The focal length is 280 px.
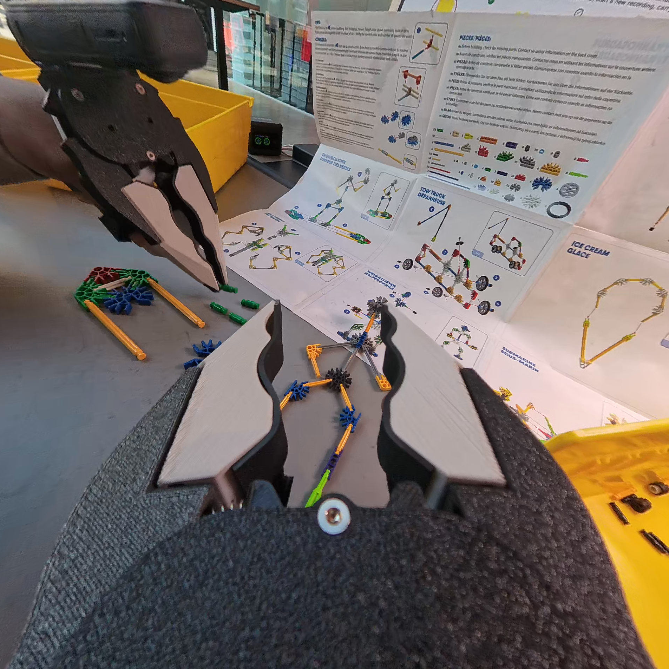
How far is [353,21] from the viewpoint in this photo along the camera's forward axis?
0.326 meters

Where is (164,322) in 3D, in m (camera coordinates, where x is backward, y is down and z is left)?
(-0.255, -0.011, 0.154)

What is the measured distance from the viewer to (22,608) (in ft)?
0.419

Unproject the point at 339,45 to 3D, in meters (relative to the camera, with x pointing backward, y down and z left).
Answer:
(-0.349, -0.355, -0.005)

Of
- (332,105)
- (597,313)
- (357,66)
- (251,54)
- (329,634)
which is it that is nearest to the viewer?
(329,634)

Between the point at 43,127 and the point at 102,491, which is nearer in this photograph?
the point at 102,491

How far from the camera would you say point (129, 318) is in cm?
25.1

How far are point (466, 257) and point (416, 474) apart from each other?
1.140 feet

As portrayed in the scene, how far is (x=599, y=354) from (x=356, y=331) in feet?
0.851

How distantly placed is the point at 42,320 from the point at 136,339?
0.077 m

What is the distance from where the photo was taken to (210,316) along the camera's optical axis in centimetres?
27.1

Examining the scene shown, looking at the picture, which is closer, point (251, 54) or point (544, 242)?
point (544, 242)

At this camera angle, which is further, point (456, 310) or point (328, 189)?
point (328, 189)

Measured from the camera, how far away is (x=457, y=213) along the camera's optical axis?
350 mm

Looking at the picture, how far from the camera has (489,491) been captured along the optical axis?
6.0 centimetres

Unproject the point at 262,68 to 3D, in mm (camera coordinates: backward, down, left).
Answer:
(-4638, -4347, 1185)

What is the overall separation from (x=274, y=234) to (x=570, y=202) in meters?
0.335

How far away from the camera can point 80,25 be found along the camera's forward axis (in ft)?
0.465

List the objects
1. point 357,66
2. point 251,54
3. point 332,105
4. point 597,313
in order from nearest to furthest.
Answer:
point 597,313
point 357,66
point 332,105
point 251,54

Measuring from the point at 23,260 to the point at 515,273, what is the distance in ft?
1.678

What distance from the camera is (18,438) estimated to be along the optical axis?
17.3 cm

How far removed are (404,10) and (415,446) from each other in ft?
1.646

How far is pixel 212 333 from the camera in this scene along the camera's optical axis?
258 millimetres
